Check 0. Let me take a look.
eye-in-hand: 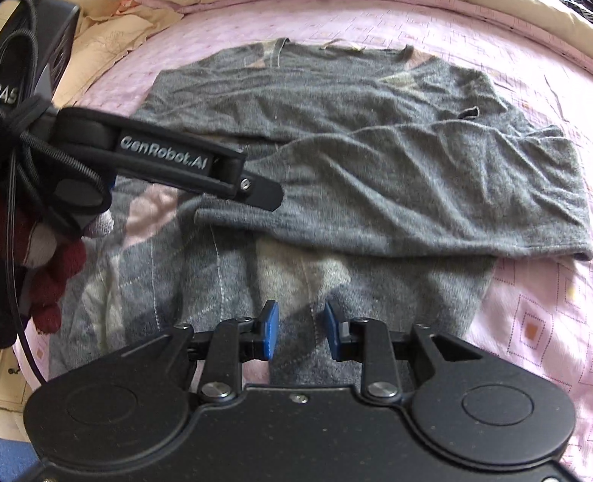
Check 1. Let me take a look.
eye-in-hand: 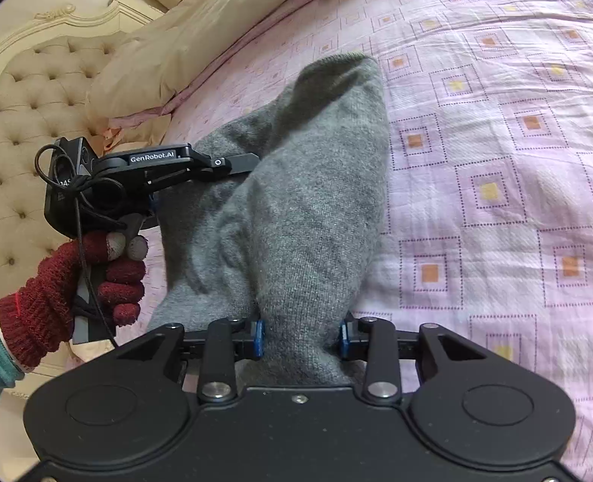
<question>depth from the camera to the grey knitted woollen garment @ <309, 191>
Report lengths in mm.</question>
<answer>152</answer>
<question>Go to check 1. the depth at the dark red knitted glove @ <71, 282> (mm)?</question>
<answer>175</answer>
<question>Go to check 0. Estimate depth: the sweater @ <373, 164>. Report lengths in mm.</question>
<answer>192</answer>
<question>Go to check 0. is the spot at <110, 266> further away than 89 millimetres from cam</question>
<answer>Yep</answer>
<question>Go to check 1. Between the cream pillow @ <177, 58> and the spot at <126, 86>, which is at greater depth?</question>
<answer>spot at <126, 86></answer>
